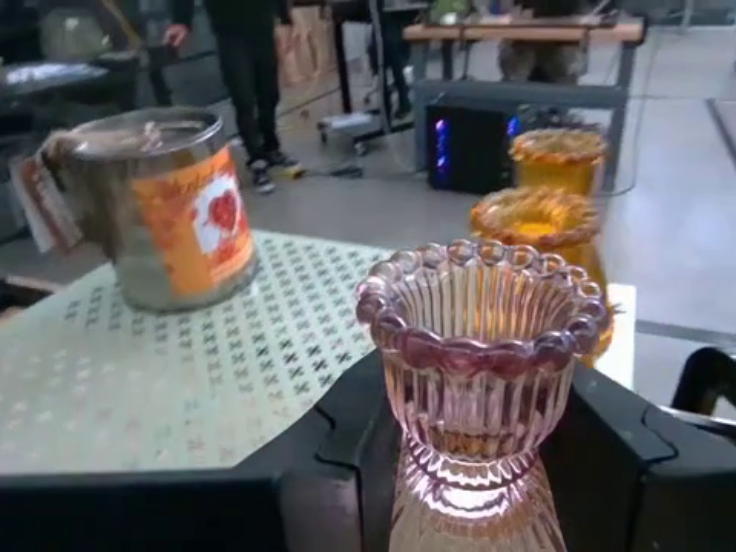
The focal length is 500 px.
Seen from the camera, of the point at 135,466 and the point at 5,103 the further one is the point at 5,103.
The range from the camera to the point at 376,175 is 3.11m.
As far as I can tell, the point at 699,255 is 2.03m from the camera.
Of the point at 13,52 and the point at 200,344, the camera is closer to the point at 200,344.
The scene depth at the point at 287,218 is 2.71m.
The direct distance between the point at 5,103 and the point at 376,175 works out to 1.78m.
The distance separating the point at 287,218 and the point at 200,344 is roughly 2.49m.
The real-world distance between the point at 135,466 and the point at 699,255 is approximately 2.40m.
